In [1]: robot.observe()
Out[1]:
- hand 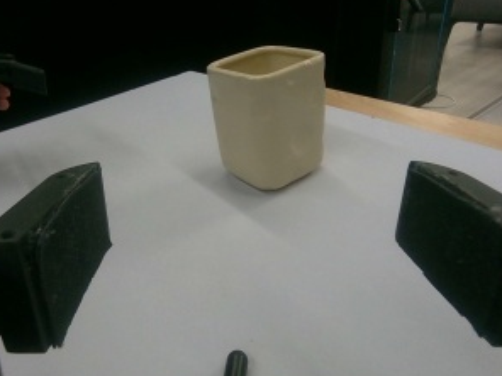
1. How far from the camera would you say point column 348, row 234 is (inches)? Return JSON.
{"answer_in": 11.1}
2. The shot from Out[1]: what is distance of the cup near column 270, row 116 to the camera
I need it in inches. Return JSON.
{"answer_in": 11.5}
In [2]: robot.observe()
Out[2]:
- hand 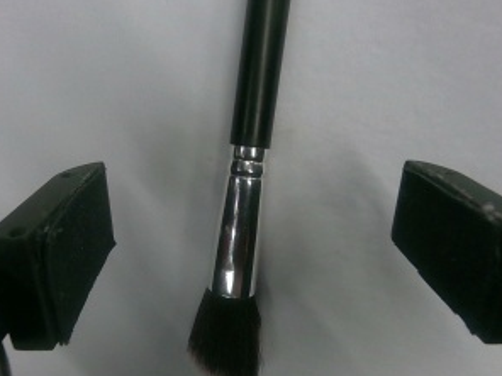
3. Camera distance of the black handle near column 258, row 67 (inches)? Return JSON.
{"answer_in": 3.9}
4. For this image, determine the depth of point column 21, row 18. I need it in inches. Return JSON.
{"answer_in": 4.1}
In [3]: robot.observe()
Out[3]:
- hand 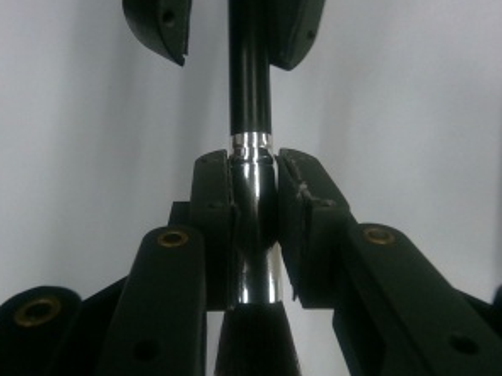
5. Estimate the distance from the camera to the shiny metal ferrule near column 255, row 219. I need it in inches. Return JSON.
{"answer_in": 3.6}
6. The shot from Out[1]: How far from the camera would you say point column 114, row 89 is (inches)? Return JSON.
{"answer_in": 45.6}
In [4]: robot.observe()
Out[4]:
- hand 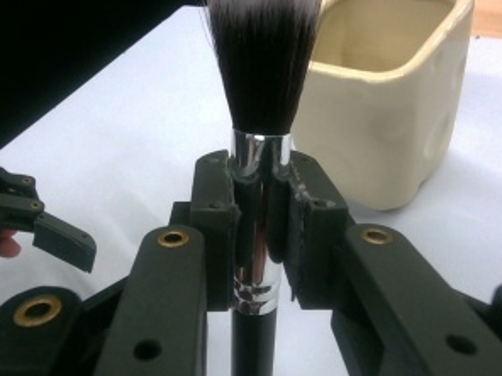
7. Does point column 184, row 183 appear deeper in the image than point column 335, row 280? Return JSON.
{"answer": true}
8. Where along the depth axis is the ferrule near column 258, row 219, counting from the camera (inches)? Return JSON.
{"answer_in": 3.7}
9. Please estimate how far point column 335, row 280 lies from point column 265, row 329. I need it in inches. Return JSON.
{"answer_in": 1.4}
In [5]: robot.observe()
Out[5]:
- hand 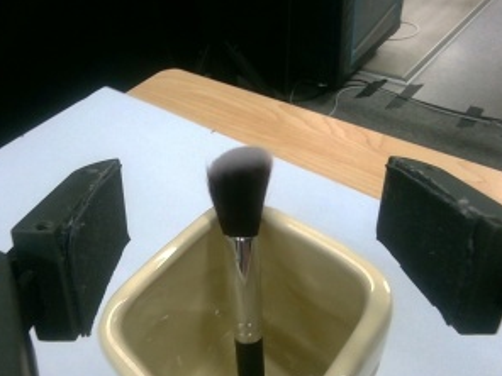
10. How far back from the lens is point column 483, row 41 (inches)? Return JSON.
{"answer_in": 70.3}
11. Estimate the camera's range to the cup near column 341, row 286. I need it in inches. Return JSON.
{"answer_in": 5.6}
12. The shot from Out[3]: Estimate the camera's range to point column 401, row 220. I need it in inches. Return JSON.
{"answer_in": 7.3}
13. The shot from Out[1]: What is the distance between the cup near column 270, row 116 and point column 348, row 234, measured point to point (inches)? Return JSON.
{"answer_in": 4.3}
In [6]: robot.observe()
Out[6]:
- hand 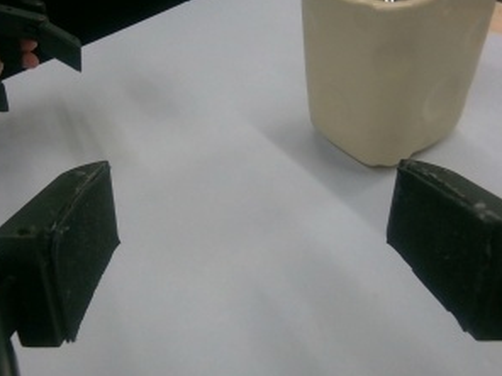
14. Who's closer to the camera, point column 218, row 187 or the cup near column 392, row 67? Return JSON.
{"answer": "cup near column 392, row 67"}
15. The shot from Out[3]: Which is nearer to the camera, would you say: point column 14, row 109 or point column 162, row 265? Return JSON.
{"answer": "point column 162, row 265"}
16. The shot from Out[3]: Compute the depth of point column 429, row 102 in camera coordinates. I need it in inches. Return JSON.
{"answer_in": 7.6}
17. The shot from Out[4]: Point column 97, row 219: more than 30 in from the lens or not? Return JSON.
{"answer": false}
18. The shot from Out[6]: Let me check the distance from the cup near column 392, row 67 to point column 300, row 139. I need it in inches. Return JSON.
{"answer_in": 4.1}
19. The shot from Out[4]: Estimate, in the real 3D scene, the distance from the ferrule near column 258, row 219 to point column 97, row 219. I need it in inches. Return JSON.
{"answer_in": 10.2}
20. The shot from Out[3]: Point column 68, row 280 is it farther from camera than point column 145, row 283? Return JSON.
{"answer": true}
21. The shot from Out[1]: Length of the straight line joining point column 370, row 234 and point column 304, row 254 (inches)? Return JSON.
{"answer_in": 2.1}
